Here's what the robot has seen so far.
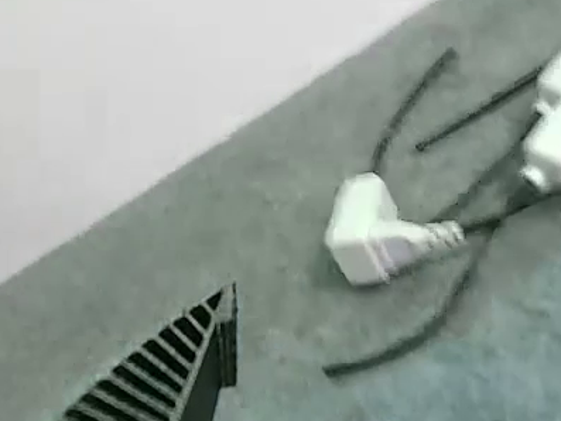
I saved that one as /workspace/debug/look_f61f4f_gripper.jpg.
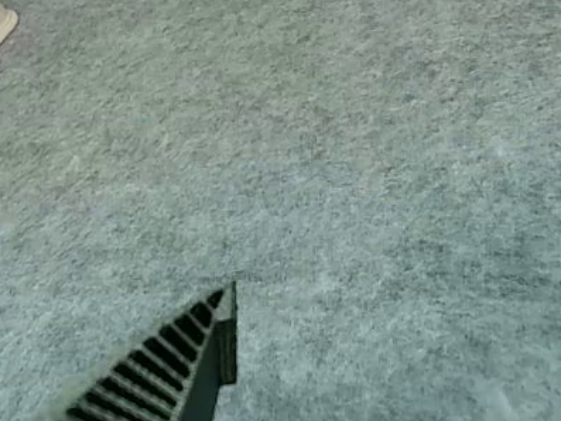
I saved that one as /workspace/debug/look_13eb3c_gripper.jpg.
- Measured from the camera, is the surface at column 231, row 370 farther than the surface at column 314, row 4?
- no
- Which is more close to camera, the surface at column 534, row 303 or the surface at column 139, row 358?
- the surface at column 139, row 358
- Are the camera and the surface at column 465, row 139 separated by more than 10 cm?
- yes
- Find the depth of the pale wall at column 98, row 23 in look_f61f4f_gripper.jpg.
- 41.4 cm
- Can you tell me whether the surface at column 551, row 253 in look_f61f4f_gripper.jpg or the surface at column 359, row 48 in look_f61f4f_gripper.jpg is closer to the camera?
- the surface at column 551, row 253 in look_f61f4f_gripper.jpg
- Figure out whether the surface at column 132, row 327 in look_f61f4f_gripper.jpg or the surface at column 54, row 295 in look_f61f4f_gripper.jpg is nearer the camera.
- the surface at column 132, row 327 in look_f61f4f_gripper.jpg
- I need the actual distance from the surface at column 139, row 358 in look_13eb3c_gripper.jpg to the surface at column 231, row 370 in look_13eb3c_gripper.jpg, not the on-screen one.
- 2.3 cm
